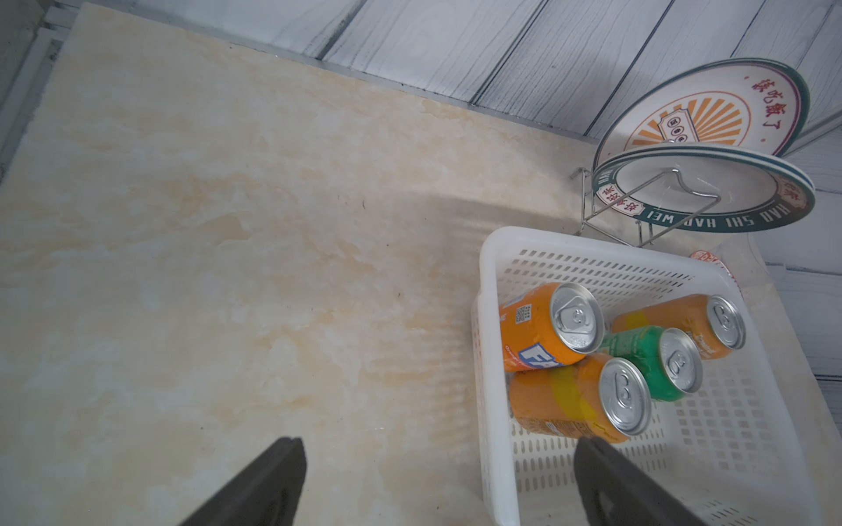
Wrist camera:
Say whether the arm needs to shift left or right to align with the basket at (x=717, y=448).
Right.
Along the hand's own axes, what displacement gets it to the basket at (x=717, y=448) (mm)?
325 millimeters right; 224 millimeters down; 151 millimeters forward.
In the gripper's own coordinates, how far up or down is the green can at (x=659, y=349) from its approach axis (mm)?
80 millimeters down.
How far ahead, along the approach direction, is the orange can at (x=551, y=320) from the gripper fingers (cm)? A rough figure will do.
12 centimeters.
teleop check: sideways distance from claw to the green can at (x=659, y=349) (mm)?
198 millimeters right.
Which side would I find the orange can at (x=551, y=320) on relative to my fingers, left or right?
Right.
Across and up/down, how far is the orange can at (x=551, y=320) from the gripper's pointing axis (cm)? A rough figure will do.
9 centimeters right; 4 centimeters down.
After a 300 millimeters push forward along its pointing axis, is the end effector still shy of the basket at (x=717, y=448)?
No.
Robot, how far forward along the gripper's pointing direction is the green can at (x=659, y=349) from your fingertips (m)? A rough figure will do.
0.14 meters.
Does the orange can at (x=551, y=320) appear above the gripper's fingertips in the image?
Yes.
